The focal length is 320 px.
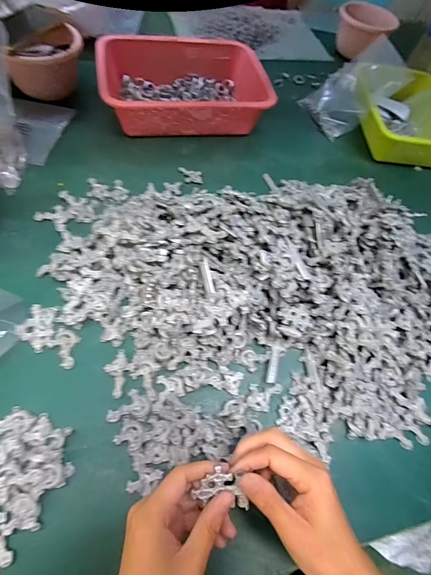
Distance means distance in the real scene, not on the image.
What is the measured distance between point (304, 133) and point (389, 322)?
0.462m

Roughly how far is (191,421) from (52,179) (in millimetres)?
433

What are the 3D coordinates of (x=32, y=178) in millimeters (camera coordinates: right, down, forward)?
(-290, -172, 501)

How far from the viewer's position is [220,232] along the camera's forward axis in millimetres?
396

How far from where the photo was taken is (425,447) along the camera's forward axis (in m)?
0.360

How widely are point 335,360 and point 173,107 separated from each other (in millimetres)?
545

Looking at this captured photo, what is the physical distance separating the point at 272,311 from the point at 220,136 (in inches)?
15.86

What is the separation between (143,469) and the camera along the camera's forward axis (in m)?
0.312

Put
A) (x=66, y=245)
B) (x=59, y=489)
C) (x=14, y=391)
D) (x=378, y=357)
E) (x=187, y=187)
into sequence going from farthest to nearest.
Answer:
(x=187, y=187) > (x=66, y=245) > (x=378, y=357) > (x=14, y=391) > (x=59, y=489)

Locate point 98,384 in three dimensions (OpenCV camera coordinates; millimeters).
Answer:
(-131, 108, 353)

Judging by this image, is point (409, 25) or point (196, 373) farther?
point (409, 25)

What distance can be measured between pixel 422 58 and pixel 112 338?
3.123 feet

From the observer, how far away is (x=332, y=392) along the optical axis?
37.2 cm

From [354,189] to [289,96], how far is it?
395 millimetres

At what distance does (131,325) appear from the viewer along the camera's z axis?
15.14 inches

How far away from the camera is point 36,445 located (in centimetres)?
31.0

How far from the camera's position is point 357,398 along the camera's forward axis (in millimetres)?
361

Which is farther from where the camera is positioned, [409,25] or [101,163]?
[409,25]

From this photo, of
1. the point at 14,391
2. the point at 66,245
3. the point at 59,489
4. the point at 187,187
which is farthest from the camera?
the point at 187,187

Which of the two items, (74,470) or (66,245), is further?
(66,245)

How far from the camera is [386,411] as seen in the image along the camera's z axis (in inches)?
14.31

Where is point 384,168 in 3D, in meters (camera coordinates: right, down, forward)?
(0.341, -0.239, 0.637)

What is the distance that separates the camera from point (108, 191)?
1.643 feet
